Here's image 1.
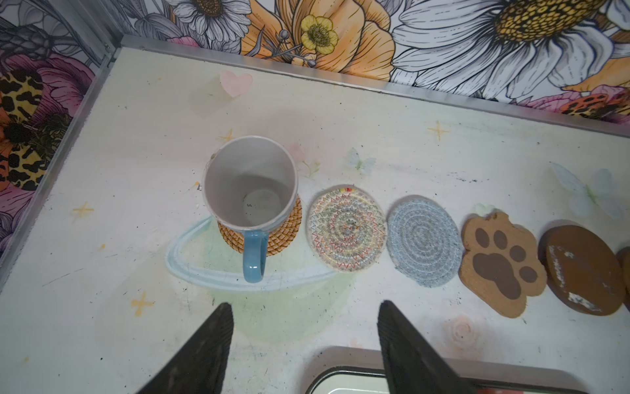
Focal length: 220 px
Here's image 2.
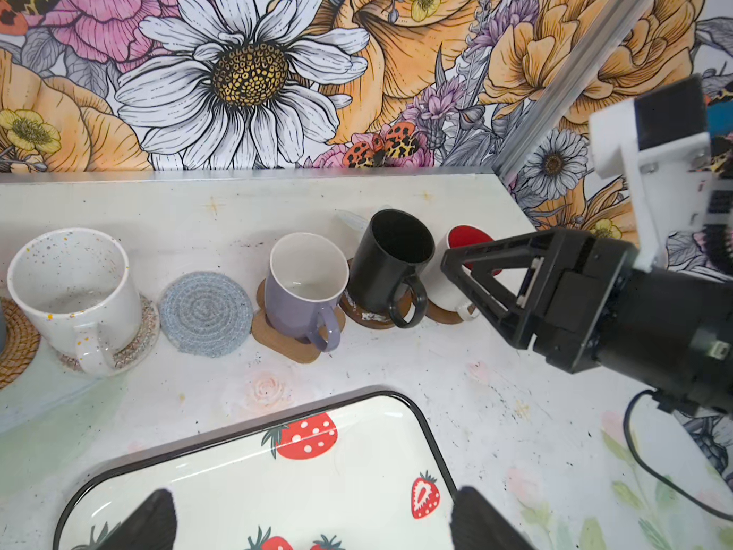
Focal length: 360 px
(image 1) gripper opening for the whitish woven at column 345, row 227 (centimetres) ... 11
